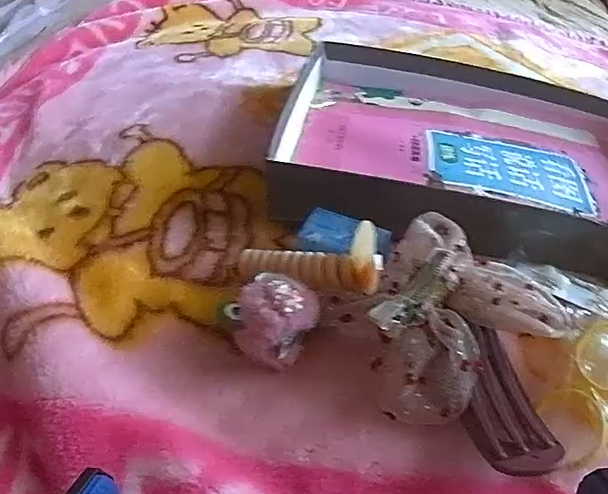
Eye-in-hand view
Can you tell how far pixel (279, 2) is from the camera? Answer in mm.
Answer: I'd estimate 705 millimeters.
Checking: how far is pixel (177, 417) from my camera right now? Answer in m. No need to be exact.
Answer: I'd estimate 0.21 meters.
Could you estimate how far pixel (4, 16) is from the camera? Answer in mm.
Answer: 718 millimeters or so.
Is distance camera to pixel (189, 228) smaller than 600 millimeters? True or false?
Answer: true
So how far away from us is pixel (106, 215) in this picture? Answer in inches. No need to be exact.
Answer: Depth: 12 inches.
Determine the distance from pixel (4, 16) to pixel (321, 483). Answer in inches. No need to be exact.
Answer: Best guess: 33 inches.
